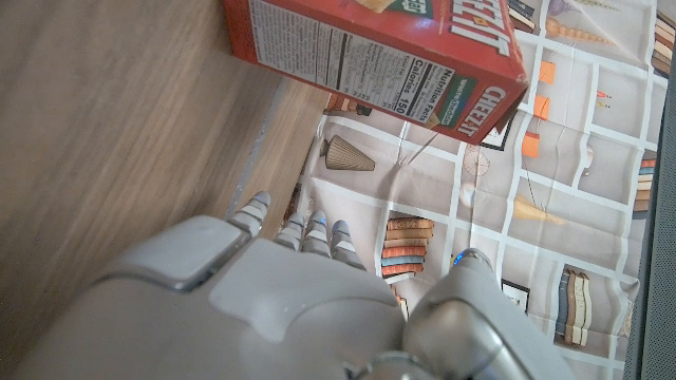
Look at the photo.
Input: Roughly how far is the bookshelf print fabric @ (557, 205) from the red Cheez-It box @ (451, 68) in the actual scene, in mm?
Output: 648
